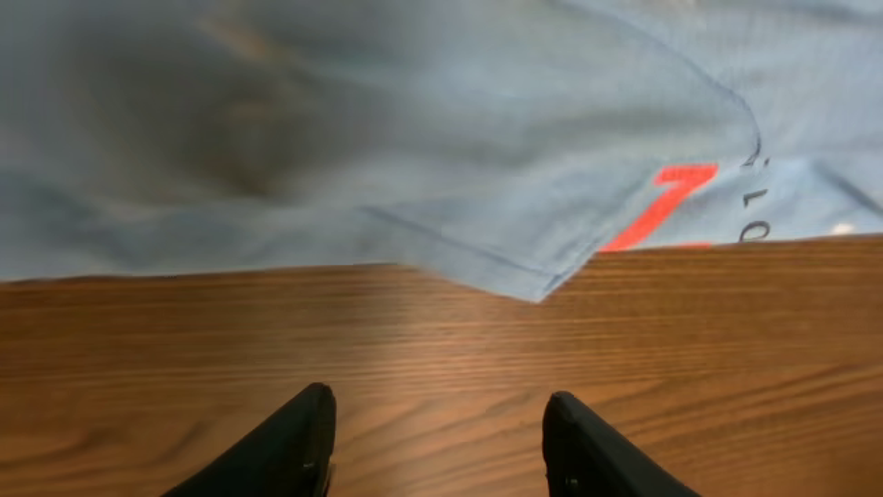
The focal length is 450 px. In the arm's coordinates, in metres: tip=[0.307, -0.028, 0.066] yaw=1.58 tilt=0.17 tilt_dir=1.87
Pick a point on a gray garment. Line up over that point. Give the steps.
Gray garment: at (443, 135)
Going straight down, the gripper lands at: (407, 258)
Error right in the picture ~ 0.013 m
Error up in the picture ~ 0.044 m
Picture right, in the arm's axes = (cos(yaw), sin(yaw)) = (cos(1.58), sin(1.58)) = (-0.009, 1.000)
Picture up, in the arm's axes = (-sin(yaw), cos(yaw)) = (-1.000, -0.009)
Move = error right * picture right + error up * picture up = 0.013 * (-0.009, 1.000) + 0.044 * (-1.000, -0.009) = (-0.044, 0.013) m
Goal = tip + move = (0.307, -0.028) + (-0.044, 0.013) = (0.263, -0.015) m
Length of the move = sqrt((-0.044)**2 + 0.013**2) = 0.046 m
Lined up to begin with (within 0.02 m)? 0.046 >= 0.02, so no
